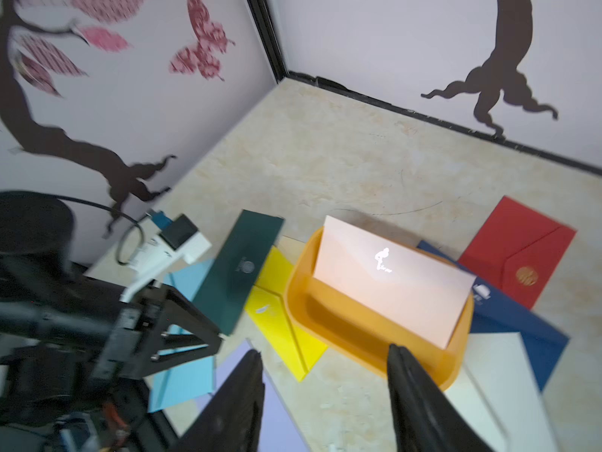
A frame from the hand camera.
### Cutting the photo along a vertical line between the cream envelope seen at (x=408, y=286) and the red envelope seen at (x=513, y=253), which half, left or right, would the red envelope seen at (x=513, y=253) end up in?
right

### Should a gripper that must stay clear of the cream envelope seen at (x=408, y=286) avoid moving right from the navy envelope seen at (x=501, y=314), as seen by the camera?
no

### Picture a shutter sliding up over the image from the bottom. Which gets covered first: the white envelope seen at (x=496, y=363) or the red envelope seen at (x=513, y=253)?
the white envelope

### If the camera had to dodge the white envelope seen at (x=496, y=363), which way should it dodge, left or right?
left

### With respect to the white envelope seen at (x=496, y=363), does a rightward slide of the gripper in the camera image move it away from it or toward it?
toward it

